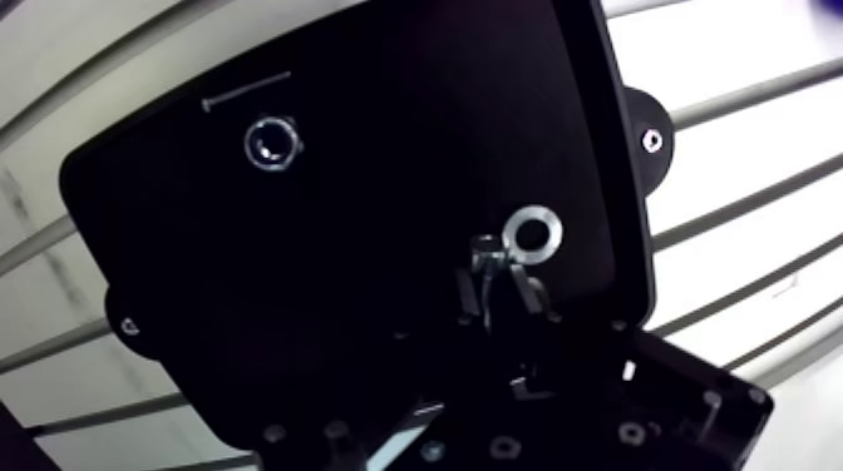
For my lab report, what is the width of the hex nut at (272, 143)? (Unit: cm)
2.0

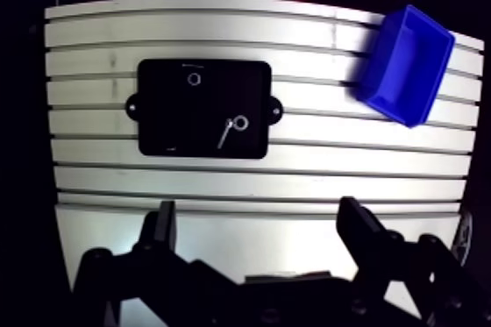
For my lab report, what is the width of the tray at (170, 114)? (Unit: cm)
15.1

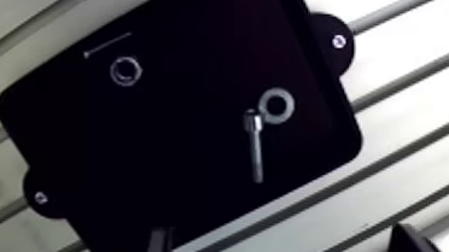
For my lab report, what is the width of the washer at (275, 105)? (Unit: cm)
2.3

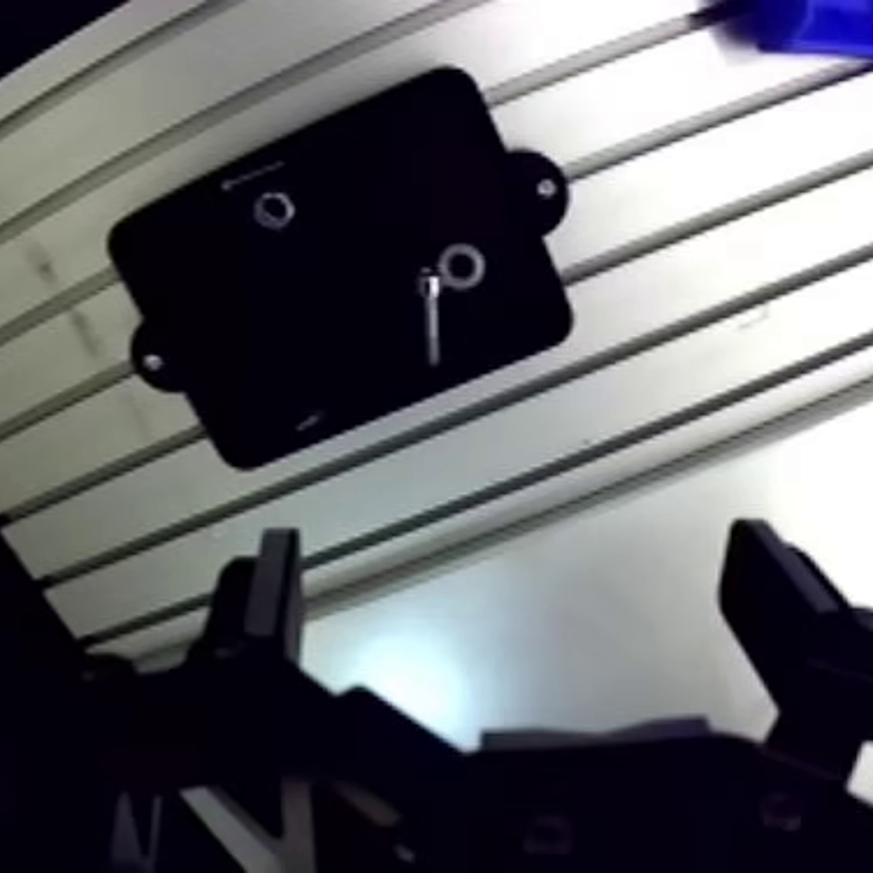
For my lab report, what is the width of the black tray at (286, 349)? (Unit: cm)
15.1

